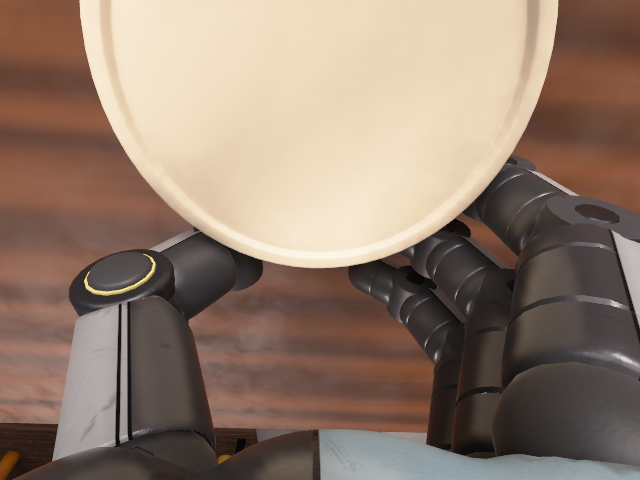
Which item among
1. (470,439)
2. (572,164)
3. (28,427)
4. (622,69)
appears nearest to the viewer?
(470,439)

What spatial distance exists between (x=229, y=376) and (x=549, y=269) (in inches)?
11.22

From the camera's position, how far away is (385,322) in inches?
9.70

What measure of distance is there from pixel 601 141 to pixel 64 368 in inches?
16.99

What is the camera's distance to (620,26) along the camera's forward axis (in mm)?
138

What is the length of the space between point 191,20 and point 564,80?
16.6cm

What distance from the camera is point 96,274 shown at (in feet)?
0.304

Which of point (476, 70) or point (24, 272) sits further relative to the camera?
point (24, 272)

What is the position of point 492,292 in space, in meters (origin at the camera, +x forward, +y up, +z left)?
(0.100, -0.017, -0.055)

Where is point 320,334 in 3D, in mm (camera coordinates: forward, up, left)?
(255, -77, 0)

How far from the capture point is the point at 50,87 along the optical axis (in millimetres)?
153

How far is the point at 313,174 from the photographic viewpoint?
102 mm

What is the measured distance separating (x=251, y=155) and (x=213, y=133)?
13 millimetres

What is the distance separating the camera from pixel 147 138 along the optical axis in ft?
0.312

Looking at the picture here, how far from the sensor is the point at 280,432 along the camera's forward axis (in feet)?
6.608

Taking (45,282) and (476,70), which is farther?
(45,282)

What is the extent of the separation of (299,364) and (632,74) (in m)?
0.282

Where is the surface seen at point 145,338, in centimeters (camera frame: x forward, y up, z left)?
(7.8, -2.5, 4.3)

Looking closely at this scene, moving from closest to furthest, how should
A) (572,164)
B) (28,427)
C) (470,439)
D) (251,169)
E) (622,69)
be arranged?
(470,439)
(251,169)
(622,69)
(572,164)
(28,427)

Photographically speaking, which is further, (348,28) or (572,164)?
(572,164)

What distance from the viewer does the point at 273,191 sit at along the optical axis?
105mm

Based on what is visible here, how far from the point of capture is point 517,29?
0.081 meters

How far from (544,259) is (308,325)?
198mm
